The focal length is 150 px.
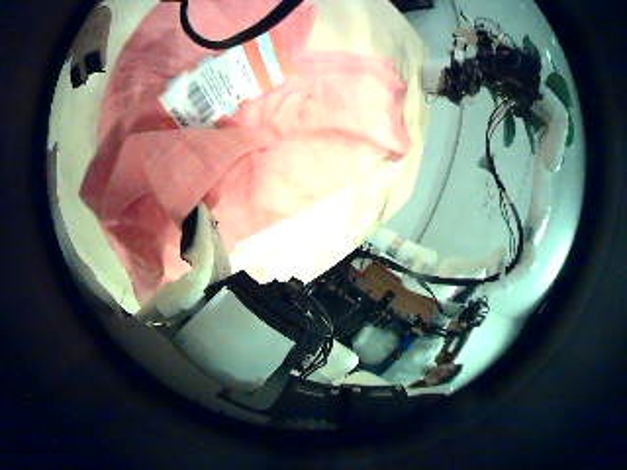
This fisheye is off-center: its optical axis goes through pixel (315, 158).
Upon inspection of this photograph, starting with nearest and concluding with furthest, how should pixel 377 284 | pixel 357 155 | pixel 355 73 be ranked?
pixel 355 73, pixel 357 155, pixel 377 284

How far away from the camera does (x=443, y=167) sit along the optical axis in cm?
91.0

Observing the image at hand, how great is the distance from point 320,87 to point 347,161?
0.398 ft

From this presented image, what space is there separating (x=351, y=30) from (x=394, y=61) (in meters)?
0.171

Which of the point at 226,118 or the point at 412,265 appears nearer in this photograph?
the point at 226,118

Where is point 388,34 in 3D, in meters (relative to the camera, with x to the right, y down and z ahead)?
(0.173, -0.295, 0.260)

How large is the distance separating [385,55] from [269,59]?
0.290 meters

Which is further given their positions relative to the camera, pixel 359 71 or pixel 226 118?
pixel 359 71

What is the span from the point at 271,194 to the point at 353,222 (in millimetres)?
306

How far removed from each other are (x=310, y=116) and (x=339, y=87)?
57mm

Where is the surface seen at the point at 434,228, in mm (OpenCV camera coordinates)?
(1066, 628, 1027)

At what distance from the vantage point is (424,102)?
505 millimetres

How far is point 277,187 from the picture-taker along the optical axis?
0.493ft

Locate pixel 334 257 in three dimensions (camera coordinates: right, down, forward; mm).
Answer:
(53, 289, 381)

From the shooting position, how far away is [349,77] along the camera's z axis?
0.175 metres

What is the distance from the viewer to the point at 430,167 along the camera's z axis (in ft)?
3.277

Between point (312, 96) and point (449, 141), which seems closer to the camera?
point (312, 96)

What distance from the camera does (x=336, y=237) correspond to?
348 millimetres

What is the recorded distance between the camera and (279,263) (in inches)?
9.78

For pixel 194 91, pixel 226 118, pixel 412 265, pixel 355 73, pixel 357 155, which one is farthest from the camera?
pixel 412 265

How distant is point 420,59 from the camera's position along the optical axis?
1.317 feet

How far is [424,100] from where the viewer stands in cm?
49.6

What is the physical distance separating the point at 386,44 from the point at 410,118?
0.264m
